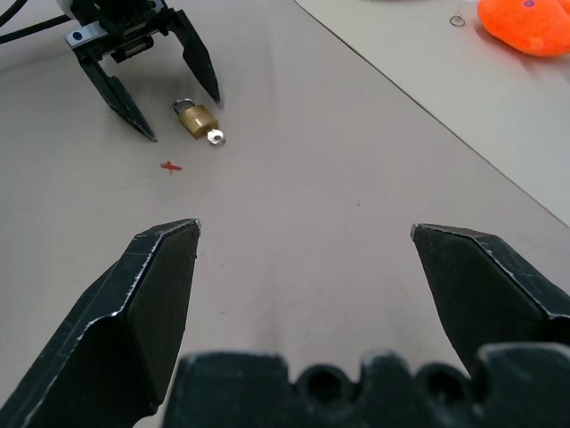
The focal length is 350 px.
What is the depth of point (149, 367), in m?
0.064
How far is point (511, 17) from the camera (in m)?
0.343
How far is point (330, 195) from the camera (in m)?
0.253
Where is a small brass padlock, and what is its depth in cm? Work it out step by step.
Pixel: (194, 116)
Opposite edges: (190, 132), (209, 112)
Size in pixels = √((209 - 190)² + (132 - 112)²) = 28 px
Physical size ≈ 2.2 cm
Depth = focal length × physical size / size in pixels = 350 × 2.2 / 28 = 27.5 cm
